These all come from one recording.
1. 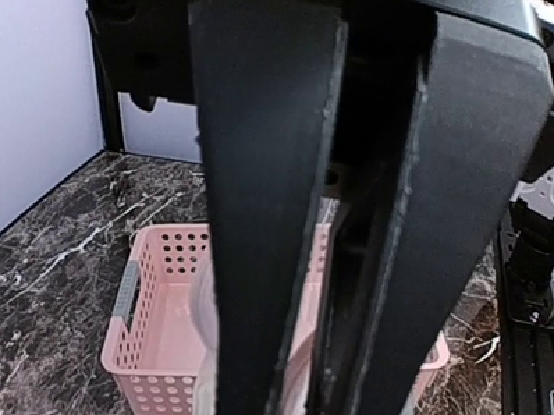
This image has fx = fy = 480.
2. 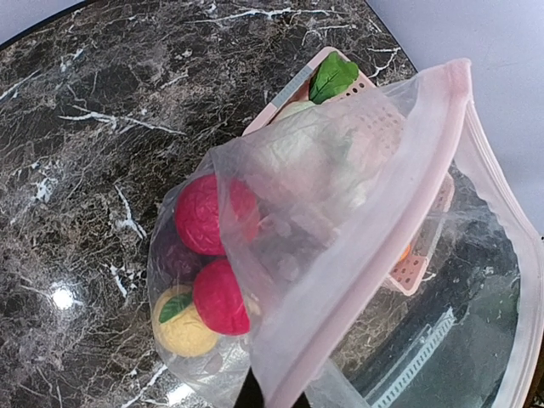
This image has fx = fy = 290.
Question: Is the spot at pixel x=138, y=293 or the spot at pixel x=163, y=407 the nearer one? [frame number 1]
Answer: the spot at pixel x=163, y=407

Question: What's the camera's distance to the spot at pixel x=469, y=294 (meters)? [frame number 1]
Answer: About 0.567 meters from the camera.

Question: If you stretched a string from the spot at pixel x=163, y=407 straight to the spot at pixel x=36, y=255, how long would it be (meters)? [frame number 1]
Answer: 0.335 meters or so.

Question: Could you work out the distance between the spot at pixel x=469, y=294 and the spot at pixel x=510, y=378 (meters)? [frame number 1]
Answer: Somewhere around 0.134 meters.

